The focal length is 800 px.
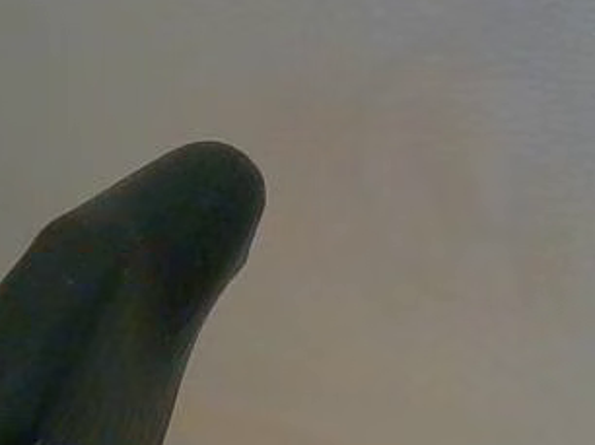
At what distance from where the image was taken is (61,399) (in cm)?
6.6

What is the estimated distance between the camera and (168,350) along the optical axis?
8.5cm

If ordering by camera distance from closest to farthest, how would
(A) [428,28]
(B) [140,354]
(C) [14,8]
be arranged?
(B) [140,354] → (A) [428,28] → (C) [14,8]

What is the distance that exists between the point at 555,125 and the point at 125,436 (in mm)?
184

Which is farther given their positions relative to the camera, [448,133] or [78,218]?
[448,133]

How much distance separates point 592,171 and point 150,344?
19.2cm

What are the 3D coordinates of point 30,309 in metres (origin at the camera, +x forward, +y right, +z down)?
(0.070, -0.022, 0.007)

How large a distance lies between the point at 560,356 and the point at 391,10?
19.0 cm

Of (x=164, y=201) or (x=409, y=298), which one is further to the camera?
(x=409, y=298)

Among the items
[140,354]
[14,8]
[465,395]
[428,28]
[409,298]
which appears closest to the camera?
[140,354]

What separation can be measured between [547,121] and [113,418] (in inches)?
7.26

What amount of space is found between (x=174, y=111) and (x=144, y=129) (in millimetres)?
19

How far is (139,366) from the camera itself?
77 millimetres

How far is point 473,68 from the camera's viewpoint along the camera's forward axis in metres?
0.22

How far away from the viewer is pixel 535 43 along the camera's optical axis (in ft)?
0.67

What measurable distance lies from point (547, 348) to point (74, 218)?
0.29 m

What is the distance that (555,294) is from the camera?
30.0 cm

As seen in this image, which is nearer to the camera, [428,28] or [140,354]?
[140,354]

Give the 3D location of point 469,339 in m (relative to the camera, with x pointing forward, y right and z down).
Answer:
(0.351, 0.076, 0.051)

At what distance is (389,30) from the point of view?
220 millimetres

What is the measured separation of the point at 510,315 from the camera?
322 millimetres

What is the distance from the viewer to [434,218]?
28.5cm

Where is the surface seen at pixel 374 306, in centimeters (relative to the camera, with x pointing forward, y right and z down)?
(35.3, 3.4, 3.6)
